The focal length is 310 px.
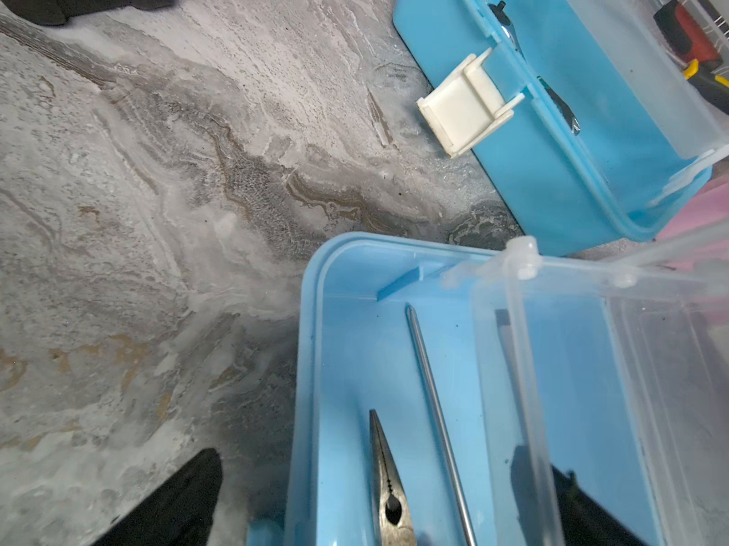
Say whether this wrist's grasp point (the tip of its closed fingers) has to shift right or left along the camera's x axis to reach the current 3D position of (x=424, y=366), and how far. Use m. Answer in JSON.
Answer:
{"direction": "right", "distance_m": 0.035}

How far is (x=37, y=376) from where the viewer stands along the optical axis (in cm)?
13.6

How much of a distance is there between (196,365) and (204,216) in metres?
0.074

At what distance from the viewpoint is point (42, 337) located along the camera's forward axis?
139mm

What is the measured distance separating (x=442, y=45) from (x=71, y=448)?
305 mm

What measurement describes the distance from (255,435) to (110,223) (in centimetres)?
12.4

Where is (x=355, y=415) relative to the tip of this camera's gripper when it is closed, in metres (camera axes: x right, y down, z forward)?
(-0.006, 0.025, 0.070)

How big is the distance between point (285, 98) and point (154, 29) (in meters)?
0.084

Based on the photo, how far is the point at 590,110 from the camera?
28.6 cm

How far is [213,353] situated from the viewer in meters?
0.158

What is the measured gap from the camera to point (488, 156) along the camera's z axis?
0.230 meters

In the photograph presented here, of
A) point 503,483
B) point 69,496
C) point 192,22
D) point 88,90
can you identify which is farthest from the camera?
point 192,22

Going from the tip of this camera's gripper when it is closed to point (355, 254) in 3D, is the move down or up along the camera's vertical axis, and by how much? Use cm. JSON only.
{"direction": "up", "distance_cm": 5.4}

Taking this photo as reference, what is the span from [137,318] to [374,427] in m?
0.128

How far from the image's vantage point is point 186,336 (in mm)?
156

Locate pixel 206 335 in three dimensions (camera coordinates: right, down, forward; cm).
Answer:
(-8.1, 2.9, 15.8)

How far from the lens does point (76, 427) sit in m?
0.136

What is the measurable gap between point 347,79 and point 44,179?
184 mm

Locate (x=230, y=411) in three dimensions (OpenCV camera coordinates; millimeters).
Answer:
(-66, 64, 155)

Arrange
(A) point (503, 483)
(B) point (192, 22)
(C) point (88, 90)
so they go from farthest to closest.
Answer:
1. (B) point (192, 22)
2. (C) point (88, 90)
3. (A) point (503, 483)

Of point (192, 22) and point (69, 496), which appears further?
point (192, 22)

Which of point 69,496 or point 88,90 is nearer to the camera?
point 69,496

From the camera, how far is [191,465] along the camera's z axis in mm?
82

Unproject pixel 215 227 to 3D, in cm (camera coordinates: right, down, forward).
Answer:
(-8.3, -2.4, 17.1)

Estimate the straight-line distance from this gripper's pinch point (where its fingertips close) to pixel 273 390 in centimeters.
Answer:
8.2

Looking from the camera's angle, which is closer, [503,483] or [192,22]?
[503,483]

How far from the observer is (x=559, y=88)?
29.2 cm
